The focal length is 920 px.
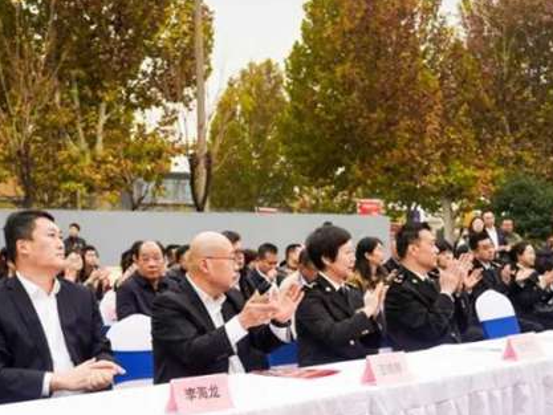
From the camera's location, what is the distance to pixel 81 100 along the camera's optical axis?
879 inches

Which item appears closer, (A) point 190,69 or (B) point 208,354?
(B) point 208,354

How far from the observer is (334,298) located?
4279mm

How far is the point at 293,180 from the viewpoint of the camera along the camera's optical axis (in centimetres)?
3671

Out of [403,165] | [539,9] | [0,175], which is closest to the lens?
[0,175]

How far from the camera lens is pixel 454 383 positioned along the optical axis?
3.42 metres

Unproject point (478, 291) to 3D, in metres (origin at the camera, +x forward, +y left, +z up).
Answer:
(7.11, -1.47, -0.62)

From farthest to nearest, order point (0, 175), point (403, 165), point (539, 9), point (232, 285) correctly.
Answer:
point (539, 9), point (403, 165), point (0, 175), point (232, 285)

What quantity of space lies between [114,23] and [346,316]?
62.4 feet

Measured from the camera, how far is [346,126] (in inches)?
1027

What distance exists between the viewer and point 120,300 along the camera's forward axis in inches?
251

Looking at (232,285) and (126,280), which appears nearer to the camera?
(232,285)

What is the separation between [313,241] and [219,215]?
13622 mm

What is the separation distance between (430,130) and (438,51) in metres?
3.58

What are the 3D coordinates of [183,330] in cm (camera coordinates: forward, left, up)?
(362, 37, -49)

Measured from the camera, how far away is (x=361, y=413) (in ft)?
9.97

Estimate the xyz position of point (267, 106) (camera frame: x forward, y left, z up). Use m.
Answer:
(37.94, 0.42, 4.09)

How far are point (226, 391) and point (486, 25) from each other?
3171cm

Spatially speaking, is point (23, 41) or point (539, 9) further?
point (539, 9)

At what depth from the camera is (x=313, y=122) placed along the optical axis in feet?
87.0

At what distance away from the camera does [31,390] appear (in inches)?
121

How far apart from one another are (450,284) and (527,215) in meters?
22.4

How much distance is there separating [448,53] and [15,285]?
2592 centimetres
